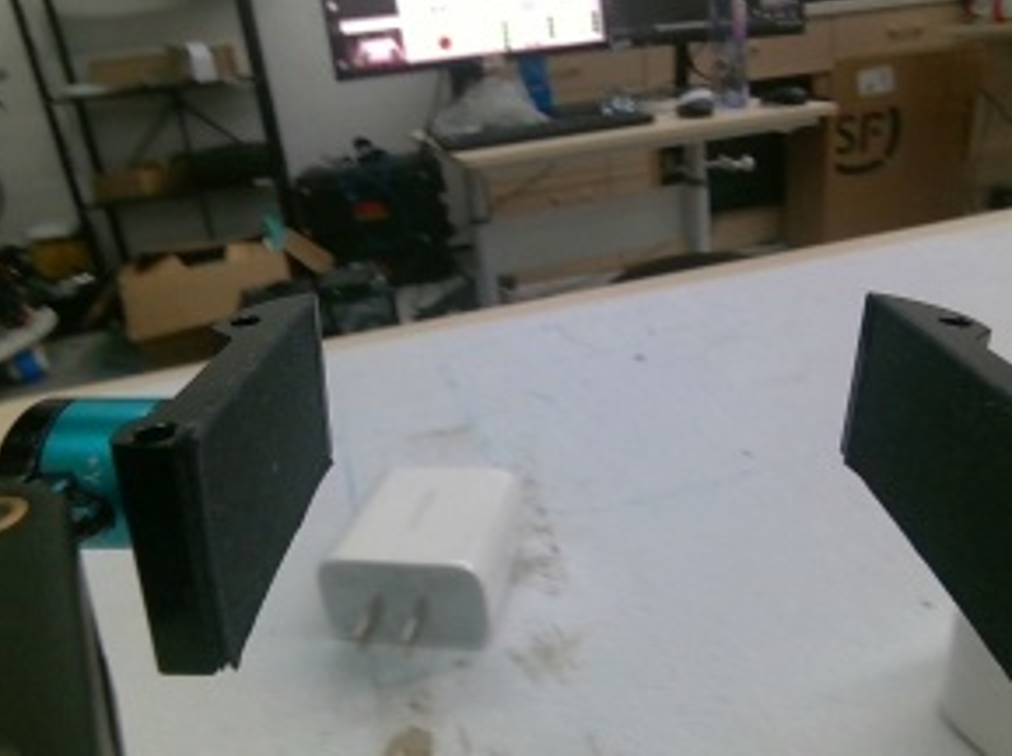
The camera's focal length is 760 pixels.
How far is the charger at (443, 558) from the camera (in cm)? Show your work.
Actual size ~ 5.2 cm
Edges: (327, 558), (513, 558)
Size in the image = 513 - 327 = 186 px
Depth = focal length * actual size / size in the image = 760 * 5.2 / 186 = 21.2 cm
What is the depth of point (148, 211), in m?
2.959
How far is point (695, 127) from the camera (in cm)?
149.3
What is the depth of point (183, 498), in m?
0.070
